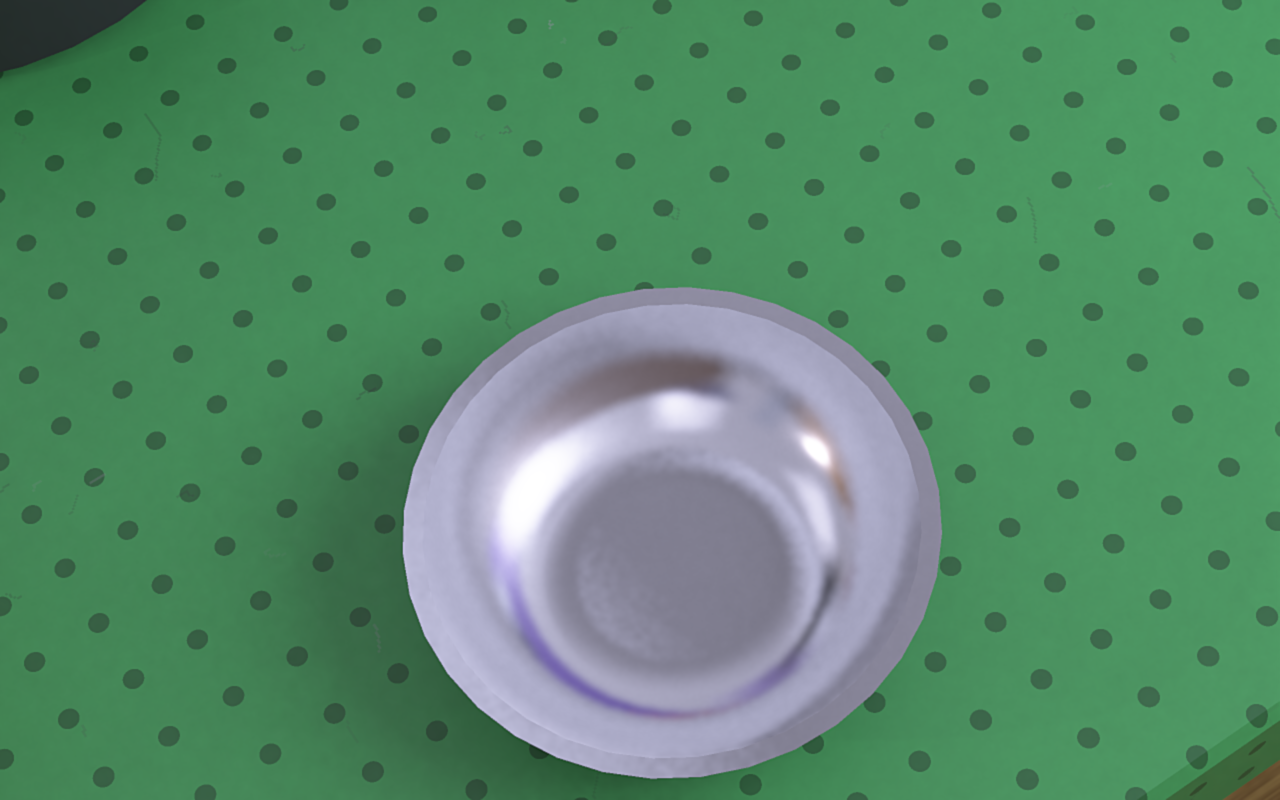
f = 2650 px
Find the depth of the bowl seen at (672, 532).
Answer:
It's 16.2 inches away.
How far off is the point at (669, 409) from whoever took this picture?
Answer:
Somewhere near 16.5 inches.
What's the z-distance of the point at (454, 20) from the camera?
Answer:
Somewhere near 18.3 inches.
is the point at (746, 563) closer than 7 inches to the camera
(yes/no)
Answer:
no
